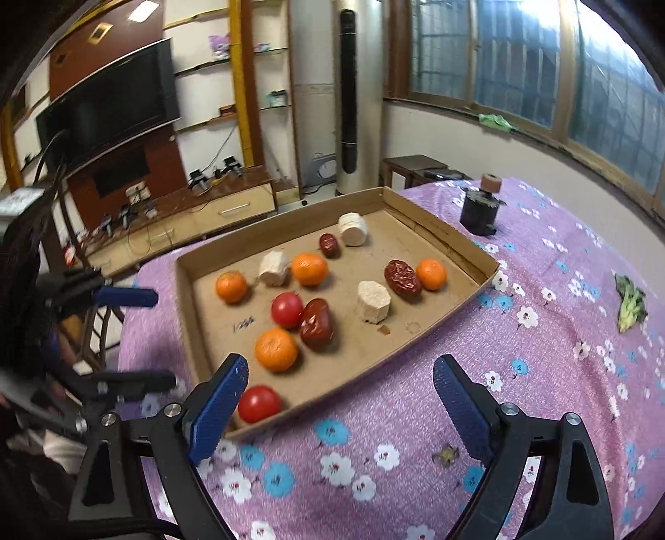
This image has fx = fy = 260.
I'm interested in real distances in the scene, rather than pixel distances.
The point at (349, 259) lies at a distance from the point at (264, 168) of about 182.0 cm.
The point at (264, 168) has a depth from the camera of 177.2 cm.
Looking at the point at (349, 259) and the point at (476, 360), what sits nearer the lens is the point at (476, 360).
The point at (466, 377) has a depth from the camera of 8.6 cm.
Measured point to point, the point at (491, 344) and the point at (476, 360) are 2.8 cm apart.
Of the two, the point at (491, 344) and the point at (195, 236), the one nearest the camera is the point at (491, 344).
